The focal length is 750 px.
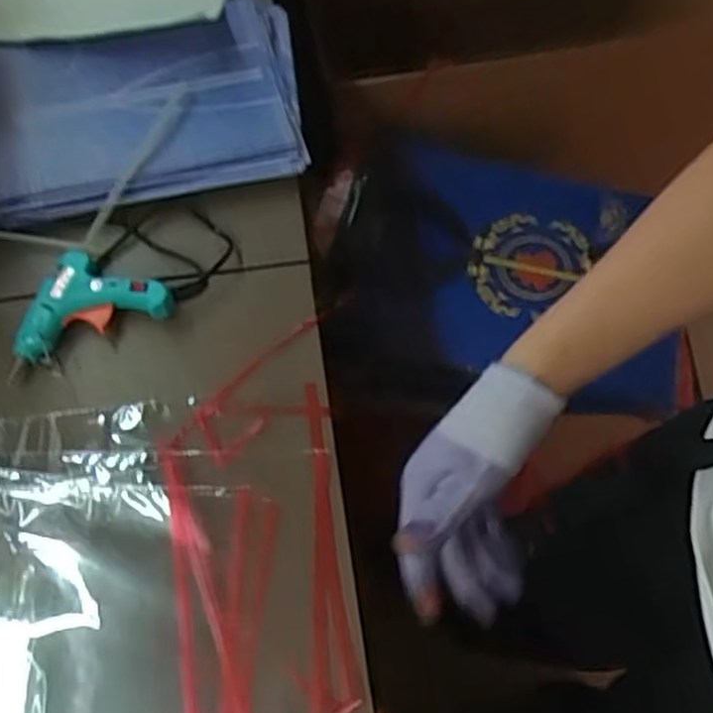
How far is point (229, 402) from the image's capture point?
0.60 meters

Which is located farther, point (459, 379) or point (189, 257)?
point (459, 379)

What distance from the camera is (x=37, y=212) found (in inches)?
26.87

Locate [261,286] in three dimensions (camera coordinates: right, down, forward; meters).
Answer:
(-0.084, -0.062, 0.660)

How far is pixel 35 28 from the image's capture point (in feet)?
2.79

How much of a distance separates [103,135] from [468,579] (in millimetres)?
549

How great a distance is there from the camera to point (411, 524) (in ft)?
1.39

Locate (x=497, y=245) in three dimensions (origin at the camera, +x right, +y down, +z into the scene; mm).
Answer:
(167, -131, 894)

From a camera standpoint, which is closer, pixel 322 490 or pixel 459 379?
pixel 322 490

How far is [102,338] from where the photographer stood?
2.083 feet

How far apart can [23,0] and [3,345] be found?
0.50 metres

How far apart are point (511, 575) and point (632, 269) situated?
19.5 cm

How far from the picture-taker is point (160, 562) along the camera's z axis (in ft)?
1.74

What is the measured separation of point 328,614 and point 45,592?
206 mm

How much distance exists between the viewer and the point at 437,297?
0.87 metres

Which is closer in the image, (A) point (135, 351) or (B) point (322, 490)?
(B) point (322, 490)

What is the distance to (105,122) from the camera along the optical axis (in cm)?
74.1

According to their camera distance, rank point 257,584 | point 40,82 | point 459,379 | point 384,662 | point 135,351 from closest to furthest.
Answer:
1. point 257,584
2. point 135,351
3. point 40,82
4. point 459,379
5. point 384,662

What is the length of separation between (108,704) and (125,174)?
0.47 m

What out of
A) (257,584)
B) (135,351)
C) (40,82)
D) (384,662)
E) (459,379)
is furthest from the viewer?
(384,662)

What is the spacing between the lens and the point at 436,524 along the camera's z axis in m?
0.41

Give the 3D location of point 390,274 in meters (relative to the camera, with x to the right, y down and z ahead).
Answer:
(0.039, -0.096, 0.879)

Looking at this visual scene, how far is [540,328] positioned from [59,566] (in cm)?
38.0
